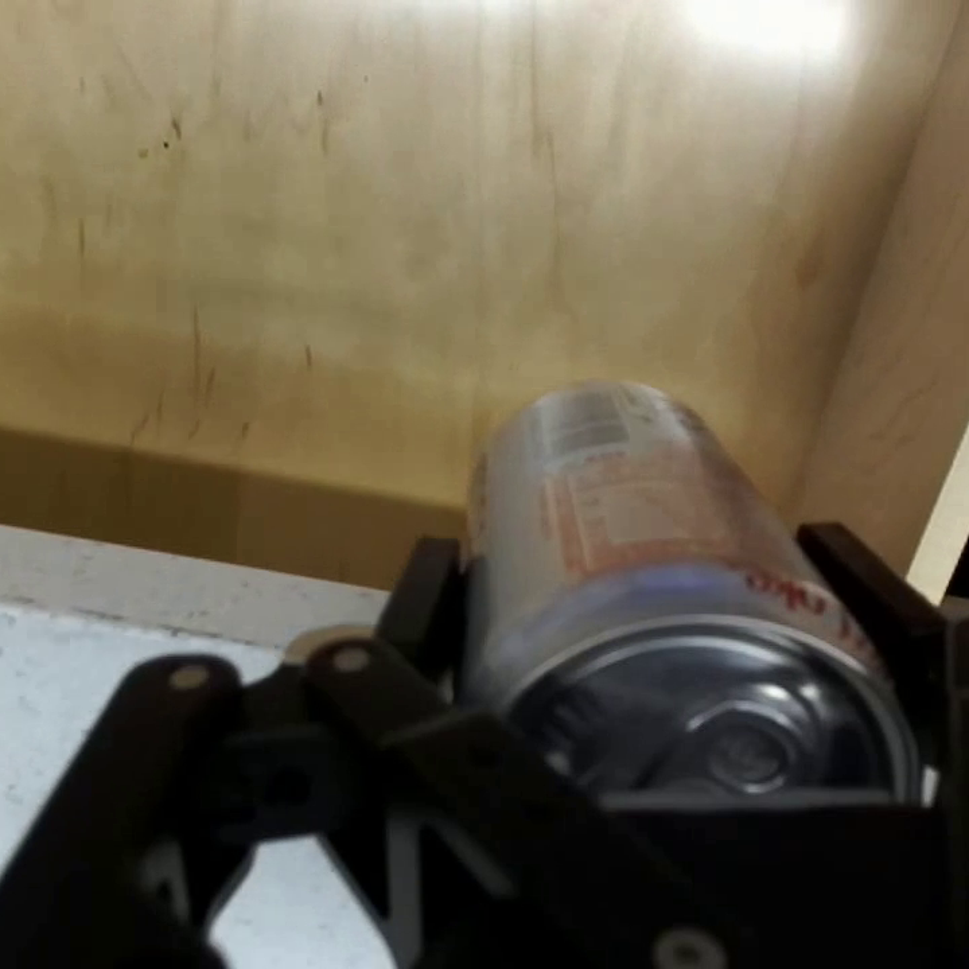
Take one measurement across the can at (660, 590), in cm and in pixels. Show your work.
True size ≈ 5.4 cm
Endpoints: (468, 579), (840, 601)
Size in pixels = √((840 − 468)² + (601 − 579)²) = 373 px
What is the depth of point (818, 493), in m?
0.346
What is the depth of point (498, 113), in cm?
32.1
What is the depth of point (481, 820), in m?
0.083
